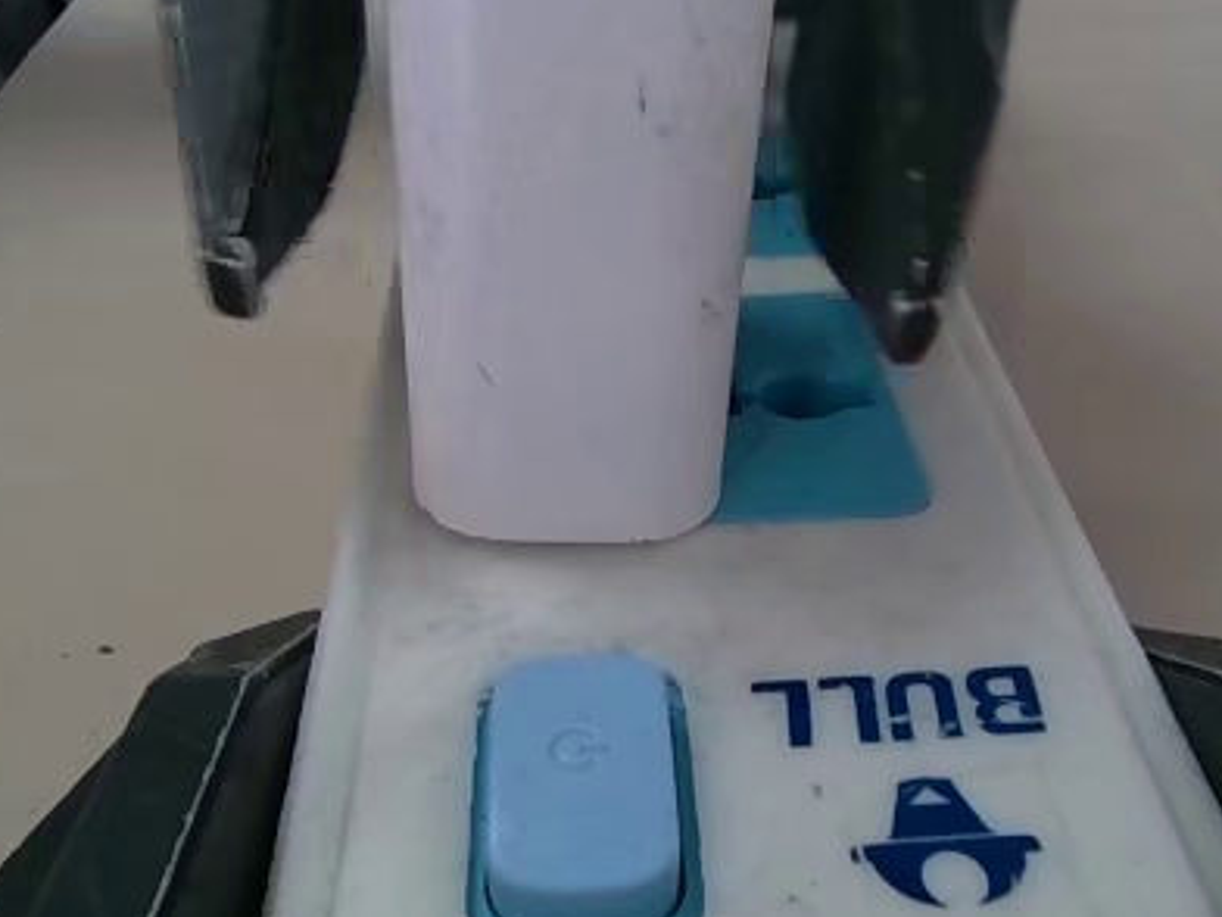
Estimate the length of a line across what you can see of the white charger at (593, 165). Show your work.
Actual size: about 2.2 cm
Endpoints: (397, 165), (752, 165)
Apparent size = 752 - 397 = 355 px
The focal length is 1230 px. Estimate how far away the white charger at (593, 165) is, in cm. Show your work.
Depth = focal length * actual size / apparent size = 1230 * 2.2 / 355 = 7.6 cm
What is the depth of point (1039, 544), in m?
0.09
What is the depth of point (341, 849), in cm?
7.1
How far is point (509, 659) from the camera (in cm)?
8.3
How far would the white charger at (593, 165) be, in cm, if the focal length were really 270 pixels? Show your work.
Depth = focal length * actual size / apparent size = 270 * 2.2 / 355 = 1.7 cm
